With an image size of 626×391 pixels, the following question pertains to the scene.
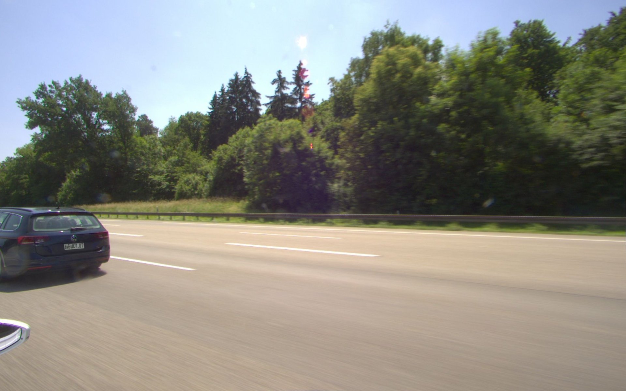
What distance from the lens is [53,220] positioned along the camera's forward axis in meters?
5.48

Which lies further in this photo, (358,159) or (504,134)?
(358,159)

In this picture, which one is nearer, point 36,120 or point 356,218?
point 356,218

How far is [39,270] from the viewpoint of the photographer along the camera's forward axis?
17.1ft

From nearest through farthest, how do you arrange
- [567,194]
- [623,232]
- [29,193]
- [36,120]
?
[623,232] → [567,194] → [36,120] → [29,193]

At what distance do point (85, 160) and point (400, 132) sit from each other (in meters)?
68.3

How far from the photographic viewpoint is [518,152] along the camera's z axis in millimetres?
19304

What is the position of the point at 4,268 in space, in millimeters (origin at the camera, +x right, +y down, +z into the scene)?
(-5826, 1220, 6037)

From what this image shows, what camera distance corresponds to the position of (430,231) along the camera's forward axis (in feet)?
55.3

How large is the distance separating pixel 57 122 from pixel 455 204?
64.0m

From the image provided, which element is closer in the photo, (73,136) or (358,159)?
(358,159)

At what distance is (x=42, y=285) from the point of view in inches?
234

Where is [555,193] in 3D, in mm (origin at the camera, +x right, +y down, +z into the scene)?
(14639, -475, 19344)

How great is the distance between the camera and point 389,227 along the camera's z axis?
1893 cm

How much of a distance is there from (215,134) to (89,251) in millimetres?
69092

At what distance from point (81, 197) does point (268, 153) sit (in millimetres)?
52914

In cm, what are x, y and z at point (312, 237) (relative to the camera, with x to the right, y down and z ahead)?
(-4, 154, 1416)

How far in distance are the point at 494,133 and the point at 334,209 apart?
41.5ft

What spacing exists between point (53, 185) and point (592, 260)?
92103 millimetres

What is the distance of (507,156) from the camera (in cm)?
1979

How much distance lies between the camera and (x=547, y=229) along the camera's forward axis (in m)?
17.5

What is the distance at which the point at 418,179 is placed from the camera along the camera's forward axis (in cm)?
2453

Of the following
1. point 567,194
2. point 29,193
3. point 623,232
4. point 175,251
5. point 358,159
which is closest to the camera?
point 175,251
